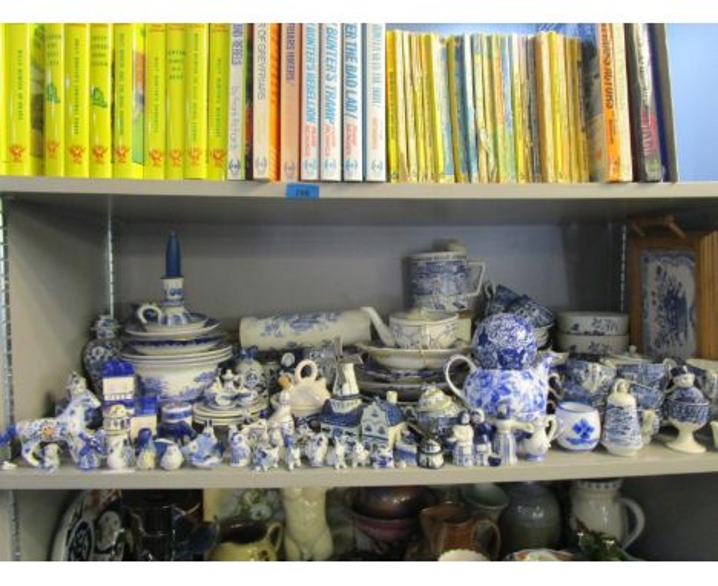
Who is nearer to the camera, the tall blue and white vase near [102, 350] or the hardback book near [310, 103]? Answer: The hardback book.
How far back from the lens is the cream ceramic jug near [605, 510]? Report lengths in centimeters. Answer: 98.2 cm.
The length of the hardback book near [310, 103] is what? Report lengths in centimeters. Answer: 17.8 cm.
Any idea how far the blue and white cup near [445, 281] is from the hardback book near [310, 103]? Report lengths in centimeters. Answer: 33.5 cm.
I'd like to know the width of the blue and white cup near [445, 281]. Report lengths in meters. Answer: 0.103 m.
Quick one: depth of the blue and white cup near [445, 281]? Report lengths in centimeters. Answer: 100.1 cm.
